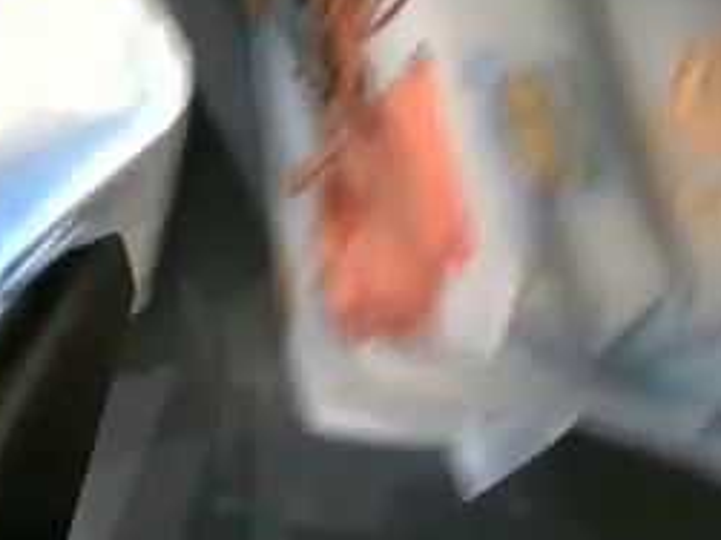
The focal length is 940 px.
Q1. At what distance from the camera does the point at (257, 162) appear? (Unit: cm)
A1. 23.5

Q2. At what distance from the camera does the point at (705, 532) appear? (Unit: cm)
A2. 24.1

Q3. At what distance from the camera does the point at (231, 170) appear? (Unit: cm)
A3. 23.1

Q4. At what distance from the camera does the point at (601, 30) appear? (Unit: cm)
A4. 16.5

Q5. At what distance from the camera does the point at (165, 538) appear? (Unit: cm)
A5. 19.8

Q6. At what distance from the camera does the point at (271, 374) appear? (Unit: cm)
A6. 21.9

